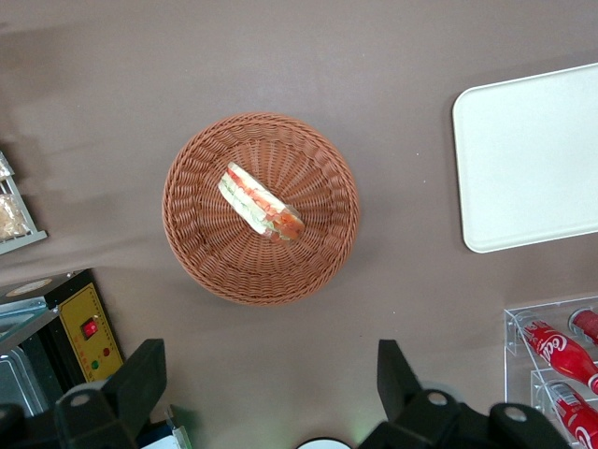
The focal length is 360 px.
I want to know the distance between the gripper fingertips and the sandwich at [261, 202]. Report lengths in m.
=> About 0.327 m
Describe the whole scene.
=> A round brown wicker basket holding a sandwich sits on a grey surface, with a plain white tray to its right. Red bottles lie in a clear container at the lower right, while a black machine with a yellow panel and part of a rack with packaged items are on the left. Dark gripper parts show along the bottom edge.
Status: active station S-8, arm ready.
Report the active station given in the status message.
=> The active station is S-8.
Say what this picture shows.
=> A sandwich lies in a round woven basket on a grey surface, with a white tray, red bottles and a machine with a yellow panel around it.
